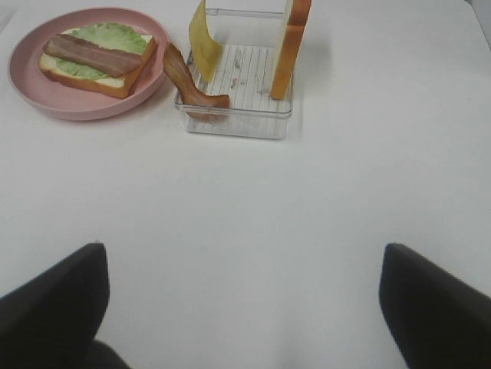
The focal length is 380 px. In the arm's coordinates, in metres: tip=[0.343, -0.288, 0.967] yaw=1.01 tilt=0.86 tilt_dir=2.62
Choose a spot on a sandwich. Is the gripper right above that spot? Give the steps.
Sandwich: pixel (101, 58)
Where the gripper would land: (251, 340)
Offset right in the image ≈ -0.183 m
Offset up in the image ≈ 0.323 m
Image right, in the arm's axes = (cos(yaw), sin(yaw)) = (cos(1.01), sin(1.01)) = (0.532, 0.847)
Image up, in the arm's axes = (-sin(yaw), cos(yaw)) = (-0.847, 0.532)
Move = offset right × image right + offset up × image up = -0.183 × (0.532, 0.847) + 0.323 × (-0.847, 0.532) = (-0.371, 0.017) m
Target = tip + move = (0.343, -0.288) + (-0.371, 0.017) = (-0.028, -0.271) m
Length of the move = √((-0.371)² + 0.017²) = 0.371 m
Lined up (within 0.02 m)? 0.371 ≥ 0.02, so no
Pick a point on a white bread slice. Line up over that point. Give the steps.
White bread slice: pixel (284, 68)
Where the gripper would land: (251, 340)
Offset right in the image ≈ 0.042 m
Offset up in the image ≈ 0.287 m
Image right, in the arm's axes = (cos(yaw), sin(yaw)) = (cos(1.01), sin(1.01)) = (0.532, 0.847)
Image up, in the arm's axes = (-sin(yaw), cos(yaw)) = (-0.847, 0.532)
Move = offset right × image right + offset up × image up = 0.042 × (0.532, 0.847) + 0.287 × (-0.847, 0.532) = (-0.221, 0.188) m
Target = tip + move = (0.343, -0.288) + (-0.221, 0.188) = (0.122, -0.100) m
Length of the move = √((-0.221)² + 0.188²) = 0.290 m
Lined up before the move (within 0.02 m)? 0.290 ≥ 0.02, so no
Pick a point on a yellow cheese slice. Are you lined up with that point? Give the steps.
Yellow cheese slice: pixel (207, 50)
Where the gripper would land: (251, 340)
Offset right in the image ≈ -0.054 m
Offset up in the image ≈ 0.351 m
Image right, in the arm's axes = (cos(yaw), sin(yaw)) = (cos(1.01), sin(1.01)) = (0.532, 0.847)
Image up, in the arm's axes = (-sin(yaw), cos(yaw)) = (-0.847, 0.532)
Move = offset right × image right + offset up × image up = -0.054 × (0.532, 0.847) + 0.351 × (-0.847, 0.532) = (-0.326, 0.141) m
Target = tip + move = (0.343, -0.288) + (-0.326, 0.141) = (0.017, -0.147) m
Length of the move = √((-0.326)² + 0.141²) = 0.355 m
Lined up (within 0.02 m)? 0.355 ≥ 0.02, so no
